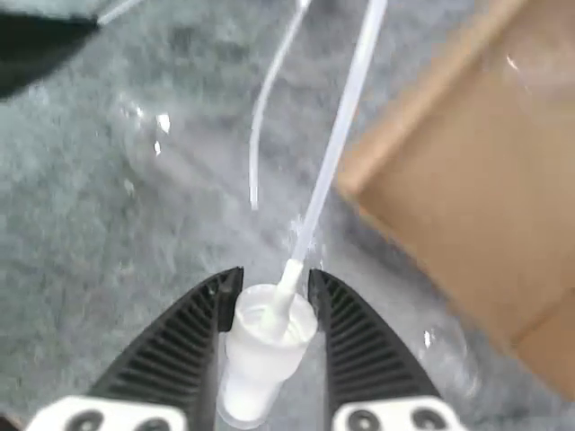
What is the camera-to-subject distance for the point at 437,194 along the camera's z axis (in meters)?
0.230

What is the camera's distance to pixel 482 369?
248mm

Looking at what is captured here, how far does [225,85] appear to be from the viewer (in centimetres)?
21.8

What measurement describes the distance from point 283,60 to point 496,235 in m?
0.156

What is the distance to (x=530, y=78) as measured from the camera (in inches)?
8.56

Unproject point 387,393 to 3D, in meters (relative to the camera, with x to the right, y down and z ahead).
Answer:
(0.021, 0.037, 0.084)

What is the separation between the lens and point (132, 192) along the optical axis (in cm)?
21.9

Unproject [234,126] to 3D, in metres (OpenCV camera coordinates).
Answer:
(-0.027, -0.047, 0.221)

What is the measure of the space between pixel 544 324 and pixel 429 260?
77mm

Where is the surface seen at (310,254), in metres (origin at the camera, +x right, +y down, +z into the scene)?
(0.015, 0.024, 0.231)

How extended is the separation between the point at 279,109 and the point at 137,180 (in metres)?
0.086

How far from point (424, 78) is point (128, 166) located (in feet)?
0.540

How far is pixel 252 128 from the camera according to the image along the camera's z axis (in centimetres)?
22.2

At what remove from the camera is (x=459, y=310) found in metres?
0.241

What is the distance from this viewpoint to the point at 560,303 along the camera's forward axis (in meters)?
0.237

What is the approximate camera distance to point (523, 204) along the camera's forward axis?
0.232 meters

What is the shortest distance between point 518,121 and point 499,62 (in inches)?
1.32

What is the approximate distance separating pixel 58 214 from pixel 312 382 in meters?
0.171
